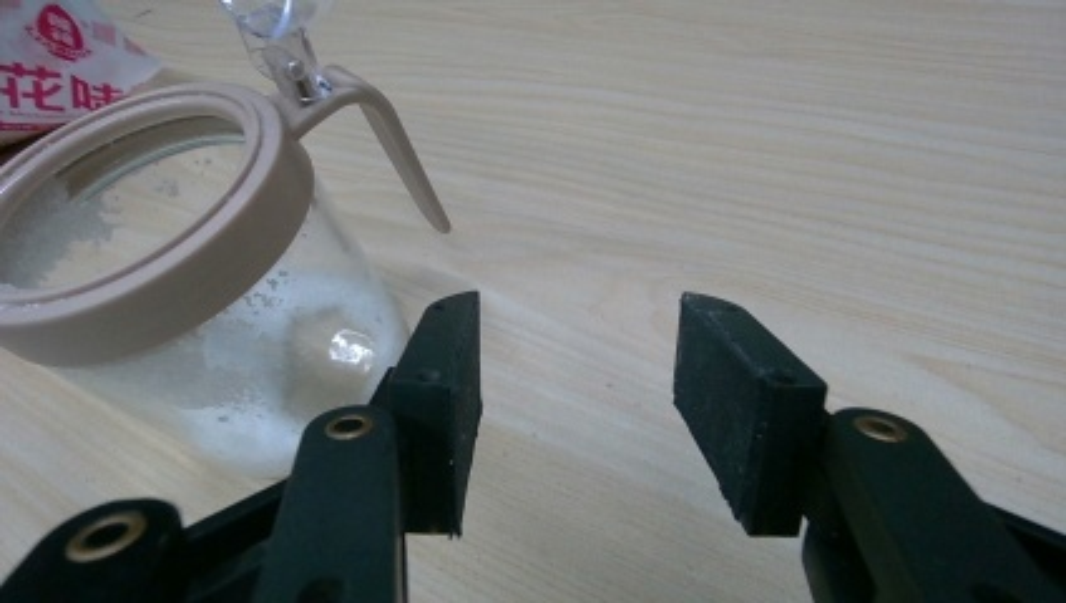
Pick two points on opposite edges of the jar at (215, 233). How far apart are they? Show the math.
Real span ≈ 8.3 cm
Edge pixels: (123, 405), (286, 102)
Apparent span = √((286 − 123)² + (405 − 102)²) = 344 px
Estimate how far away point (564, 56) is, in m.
0.297
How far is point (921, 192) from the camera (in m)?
0.204
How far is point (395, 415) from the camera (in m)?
0.072
